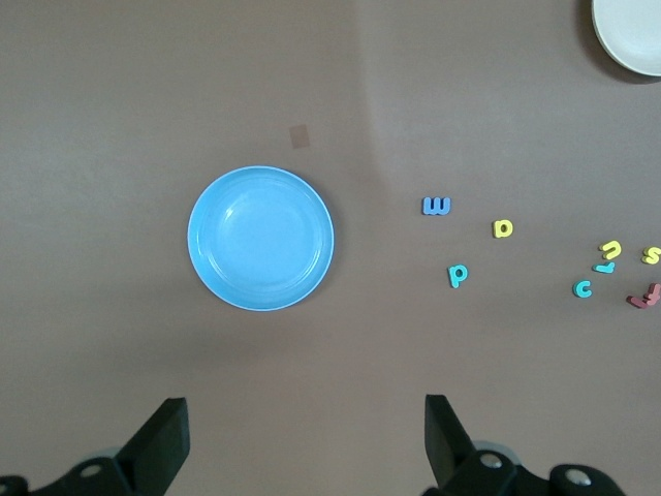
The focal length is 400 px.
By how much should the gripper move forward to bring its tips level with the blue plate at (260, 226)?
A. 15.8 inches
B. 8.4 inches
A. 15.8 inches
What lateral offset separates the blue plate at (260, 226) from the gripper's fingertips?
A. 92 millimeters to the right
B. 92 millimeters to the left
B. 92 millimeters to the left
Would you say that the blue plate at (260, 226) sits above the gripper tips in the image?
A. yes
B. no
A. yes
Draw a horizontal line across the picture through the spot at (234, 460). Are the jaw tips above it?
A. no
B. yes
B. yes
